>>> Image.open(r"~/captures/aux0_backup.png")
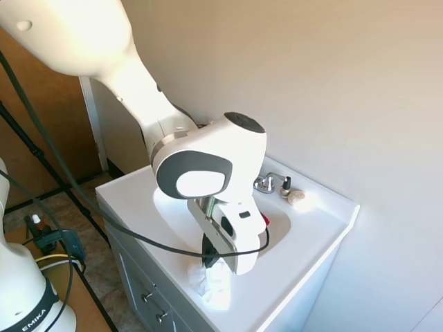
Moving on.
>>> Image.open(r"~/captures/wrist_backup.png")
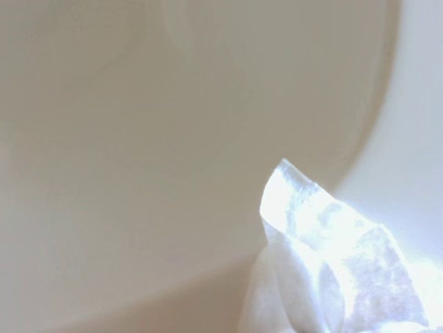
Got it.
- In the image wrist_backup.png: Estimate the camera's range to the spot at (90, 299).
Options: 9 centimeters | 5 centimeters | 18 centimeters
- 18 centimeters
